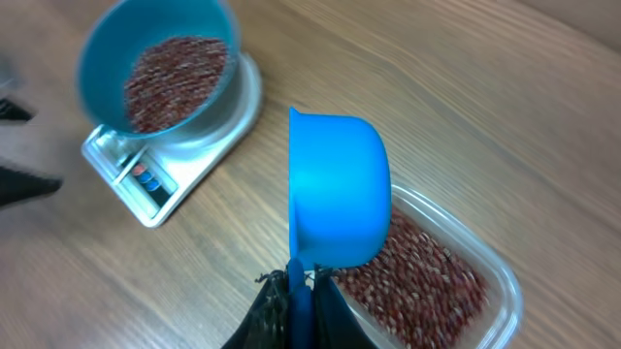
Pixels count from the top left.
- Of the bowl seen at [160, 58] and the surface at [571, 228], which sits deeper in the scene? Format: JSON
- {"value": "bowl seen at [160, 58]"}
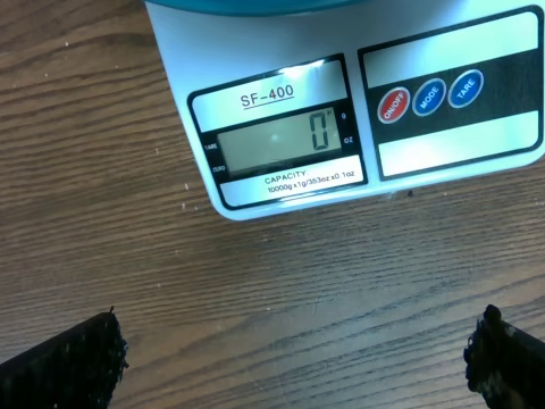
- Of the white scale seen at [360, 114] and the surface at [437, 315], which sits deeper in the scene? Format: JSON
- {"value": "surface at [437, 315]"}
